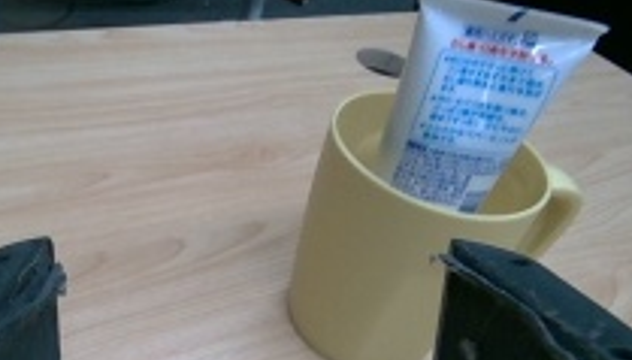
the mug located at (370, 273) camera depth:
0.261 metres
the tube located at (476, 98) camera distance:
0.244 metres
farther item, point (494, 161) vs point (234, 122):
point (234, 122)
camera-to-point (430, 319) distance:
0.278 metres
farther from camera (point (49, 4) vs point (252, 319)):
point (49, 4)
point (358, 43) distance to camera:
0.589 metres
